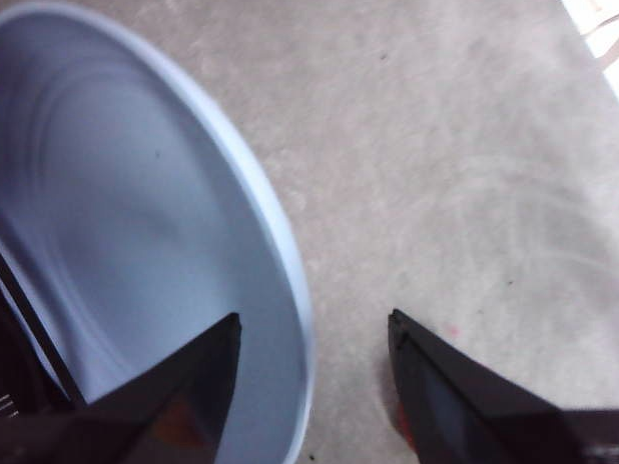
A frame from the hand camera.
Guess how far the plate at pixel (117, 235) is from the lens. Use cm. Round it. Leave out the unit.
20
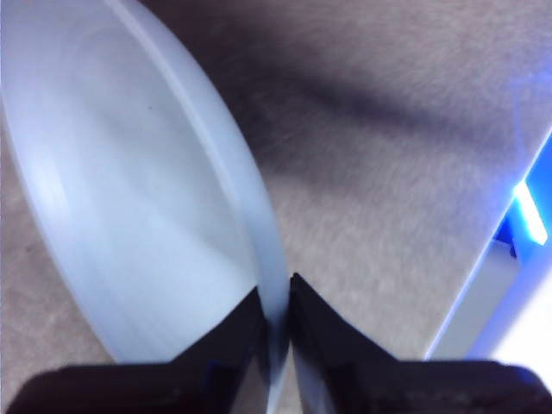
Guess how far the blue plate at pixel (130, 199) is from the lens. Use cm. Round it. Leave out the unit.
20
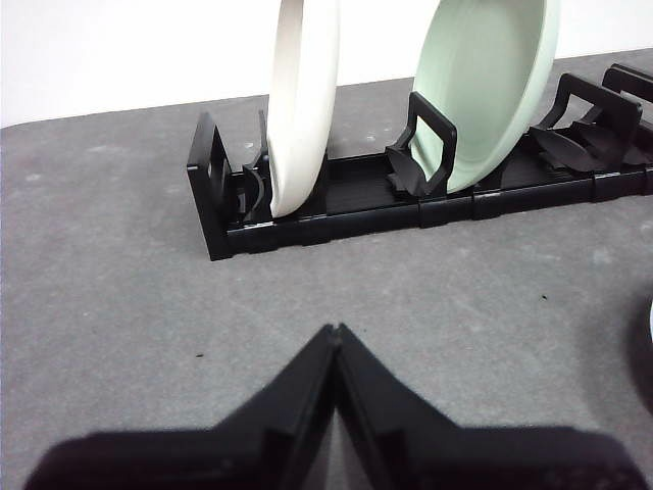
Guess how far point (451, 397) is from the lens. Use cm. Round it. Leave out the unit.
24
